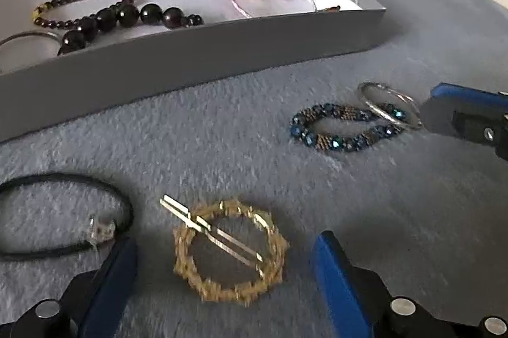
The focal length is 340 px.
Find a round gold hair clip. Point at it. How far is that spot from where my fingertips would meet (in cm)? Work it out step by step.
Where the fingertips would meet: at (226, 245), depth ≈ 13.1 cm
Round gold hair clip: at (198, 216), depth ≈ 12.3 cm
Ahead = object depth - fingertip depth = 12.3 - 13.1 = -0.8 cm
Right of the fingertips ≈ -1.0 cm
Down from the fingertips ≈ -1.3 cm
Total distance = √(ahead² + right² + down²) = √((-0.8)² + (-1.0)² + (-1.3)²) = 1.8 cm
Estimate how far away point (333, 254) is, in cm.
9.4
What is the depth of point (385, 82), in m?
0.209
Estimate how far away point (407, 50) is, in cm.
25.1
